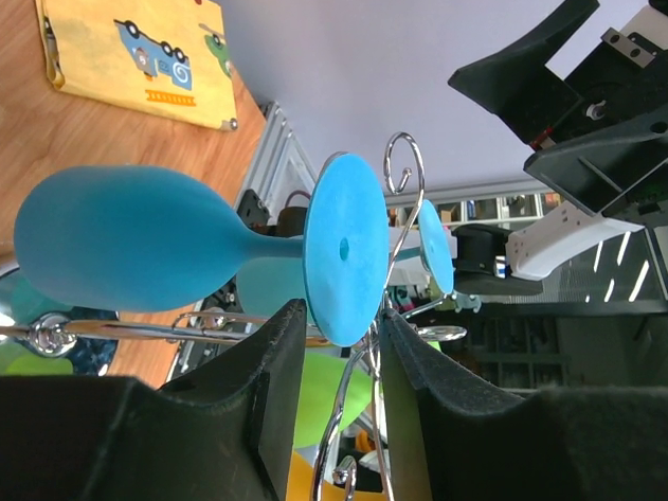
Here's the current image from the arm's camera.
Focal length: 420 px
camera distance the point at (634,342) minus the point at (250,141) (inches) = 122.7
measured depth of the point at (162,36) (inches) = 20.3
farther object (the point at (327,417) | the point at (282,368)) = point at (327,417)
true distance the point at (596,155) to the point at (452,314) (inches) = 171.6
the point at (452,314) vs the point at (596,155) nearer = point at (596,155)
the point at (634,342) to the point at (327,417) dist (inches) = 181.0
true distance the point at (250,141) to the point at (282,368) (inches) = 26.5
